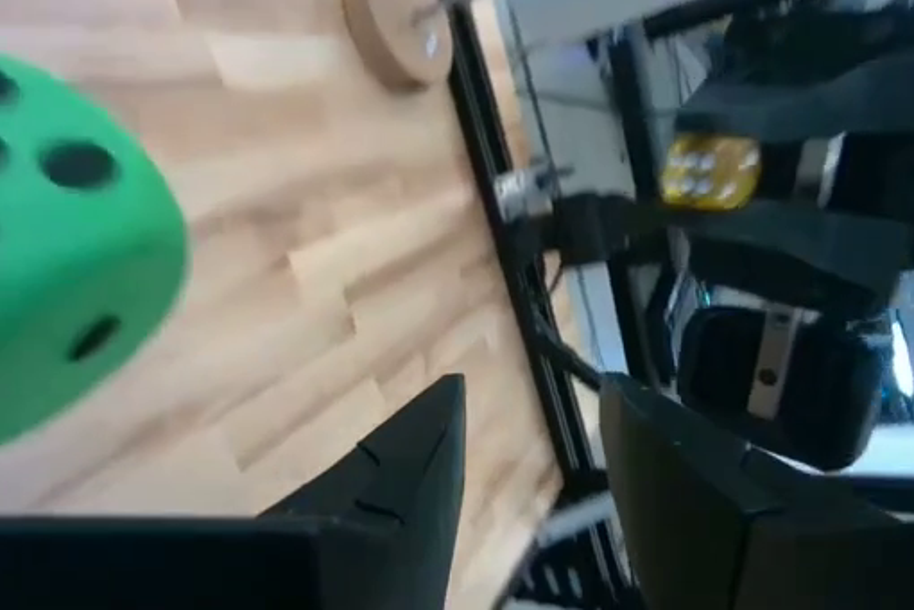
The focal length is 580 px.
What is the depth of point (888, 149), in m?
0.16
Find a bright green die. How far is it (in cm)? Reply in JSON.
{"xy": [47, 232], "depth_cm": 13.6}
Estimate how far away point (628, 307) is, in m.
1.08
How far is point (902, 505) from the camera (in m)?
0.62
